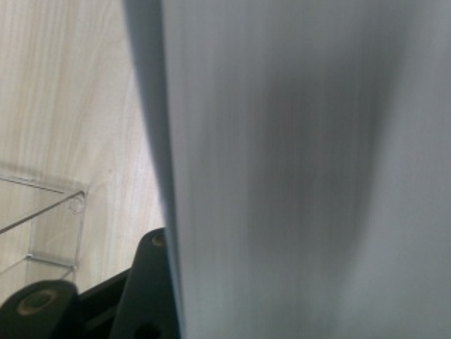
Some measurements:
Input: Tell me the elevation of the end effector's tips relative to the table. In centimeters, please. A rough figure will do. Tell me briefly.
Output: I'd estimate 16 centimeters.
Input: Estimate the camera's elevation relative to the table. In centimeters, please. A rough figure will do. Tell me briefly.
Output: The camera is at 27 centimeters.
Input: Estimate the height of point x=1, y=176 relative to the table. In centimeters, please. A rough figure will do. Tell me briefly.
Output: It's 0 centimeters up.
